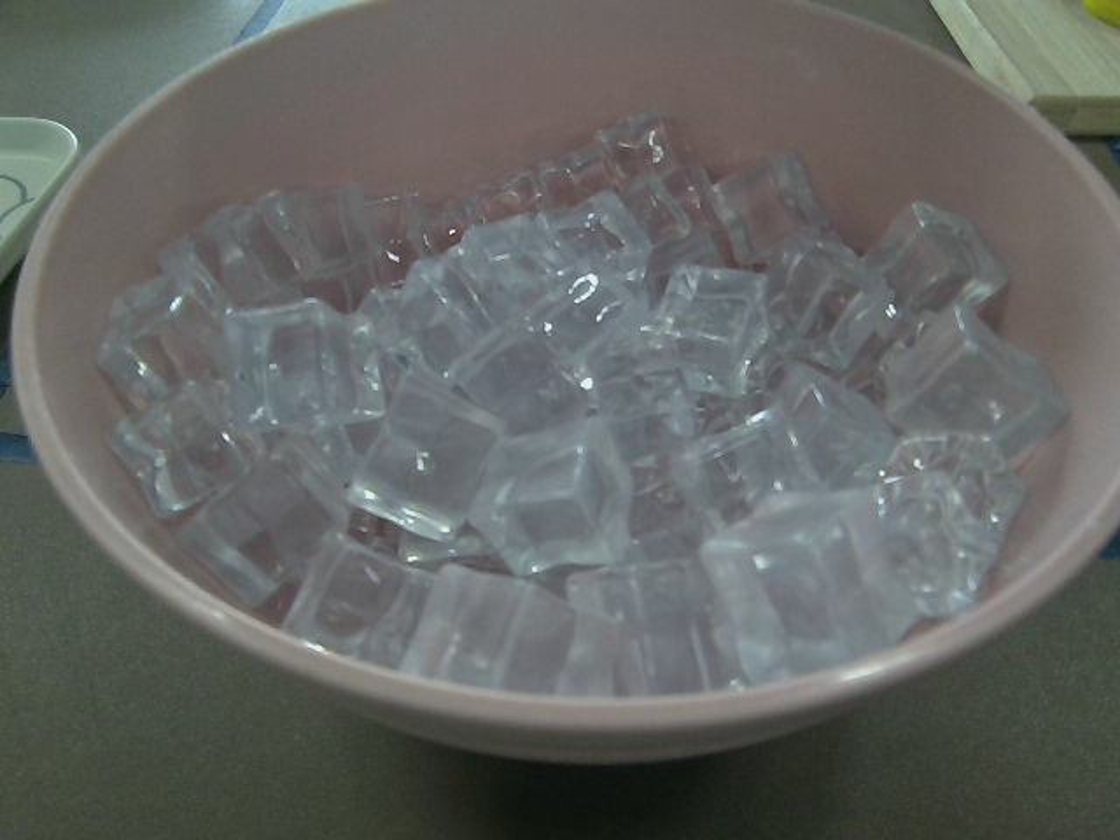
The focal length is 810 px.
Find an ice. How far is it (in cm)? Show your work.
Position in the image: (550, 506)
Opposite edges: (471, 506), (631, 487)
Size in the image = sqrt((631 - 471)**2 + (506 - 487)**2) = 161 px
Physical size ~ 3.2 cm
Distance from the camera = focal length * physical size / size in the image = 810 * 3.2 / 161 = 16.1 cm
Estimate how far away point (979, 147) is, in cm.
17.9
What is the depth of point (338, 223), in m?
0.202
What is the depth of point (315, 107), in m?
0.202
